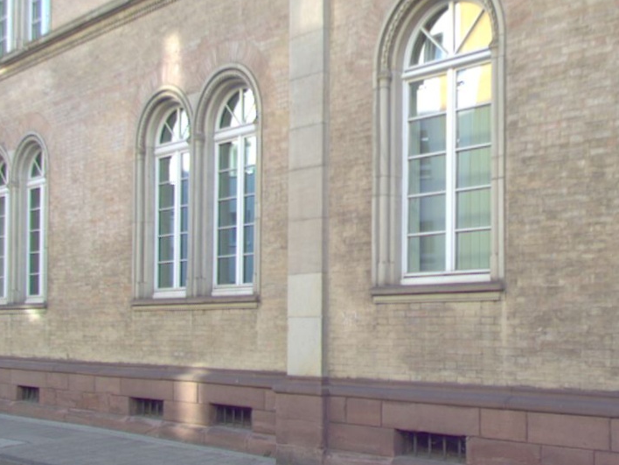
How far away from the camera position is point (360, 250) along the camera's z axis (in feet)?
28.1

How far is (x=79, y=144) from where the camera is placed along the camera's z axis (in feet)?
44.7

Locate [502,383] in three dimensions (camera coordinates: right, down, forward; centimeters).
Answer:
(163, 123, 720)

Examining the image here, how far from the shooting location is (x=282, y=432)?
902 cm

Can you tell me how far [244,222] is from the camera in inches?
428

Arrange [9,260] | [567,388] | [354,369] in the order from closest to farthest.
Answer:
[567,388]
[354,369]
[9,260]

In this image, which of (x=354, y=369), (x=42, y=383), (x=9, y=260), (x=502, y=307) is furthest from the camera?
(x=9, y=260)

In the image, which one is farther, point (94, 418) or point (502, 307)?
point (94, 418)

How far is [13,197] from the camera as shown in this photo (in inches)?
601

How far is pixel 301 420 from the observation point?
8.76 meters

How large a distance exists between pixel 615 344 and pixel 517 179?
1594 millimetres

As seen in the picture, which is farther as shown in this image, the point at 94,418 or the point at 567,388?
the point at 94,418

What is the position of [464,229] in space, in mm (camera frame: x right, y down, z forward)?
(1428, -22, 7938)

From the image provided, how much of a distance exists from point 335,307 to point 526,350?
2318 mm

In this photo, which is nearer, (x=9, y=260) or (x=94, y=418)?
(x=94, y=418)

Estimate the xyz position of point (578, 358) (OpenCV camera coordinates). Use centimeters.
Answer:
(212, 96, 668)

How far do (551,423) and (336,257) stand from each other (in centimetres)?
291

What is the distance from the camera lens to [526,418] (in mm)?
6936

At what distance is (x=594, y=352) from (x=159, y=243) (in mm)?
7206

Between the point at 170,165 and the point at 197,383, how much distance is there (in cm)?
334

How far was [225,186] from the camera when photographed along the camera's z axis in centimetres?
1151

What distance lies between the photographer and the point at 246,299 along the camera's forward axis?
10.3 meters

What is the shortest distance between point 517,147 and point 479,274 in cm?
117
